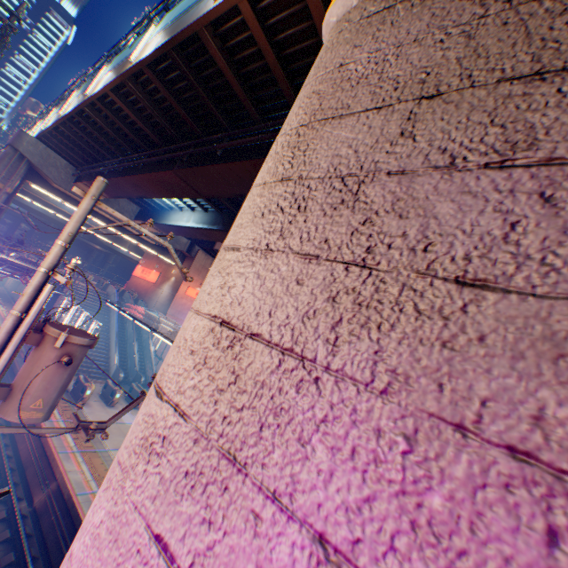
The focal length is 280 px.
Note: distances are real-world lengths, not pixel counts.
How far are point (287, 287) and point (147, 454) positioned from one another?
0.94 meters

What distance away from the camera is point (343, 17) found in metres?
1.93

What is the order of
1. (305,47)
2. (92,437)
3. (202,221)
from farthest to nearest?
(202,221)
(305,47)
(92,437)

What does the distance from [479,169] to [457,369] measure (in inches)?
26.1

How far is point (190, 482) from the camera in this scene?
3.43ft

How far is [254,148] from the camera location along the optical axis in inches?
397

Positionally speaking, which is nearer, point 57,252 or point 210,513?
point 210,513

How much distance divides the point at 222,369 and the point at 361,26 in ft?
6.87

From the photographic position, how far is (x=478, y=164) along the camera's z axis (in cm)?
95

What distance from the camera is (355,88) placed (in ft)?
4.85

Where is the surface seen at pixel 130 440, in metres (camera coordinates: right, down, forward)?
(-0.74, 0.75, 1.37)

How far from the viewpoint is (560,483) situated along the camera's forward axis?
1.89 ft

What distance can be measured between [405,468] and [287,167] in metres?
1.39

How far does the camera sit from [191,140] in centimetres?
1338

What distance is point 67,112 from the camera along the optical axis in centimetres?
1591

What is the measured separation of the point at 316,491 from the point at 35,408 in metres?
6.24

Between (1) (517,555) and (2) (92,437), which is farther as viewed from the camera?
(2) (92,437)

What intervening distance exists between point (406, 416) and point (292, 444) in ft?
1.20

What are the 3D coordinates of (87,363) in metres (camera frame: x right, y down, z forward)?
(-16.57, 6.70, 23.94)

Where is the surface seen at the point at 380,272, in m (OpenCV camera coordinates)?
(0.33, -0.04, 0.98)

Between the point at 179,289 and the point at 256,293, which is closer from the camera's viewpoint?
the point at 256,293

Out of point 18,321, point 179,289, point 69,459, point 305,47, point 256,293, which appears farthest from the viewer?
point 179,289

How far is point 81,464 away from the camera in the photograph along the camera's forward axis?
1306 centimetres
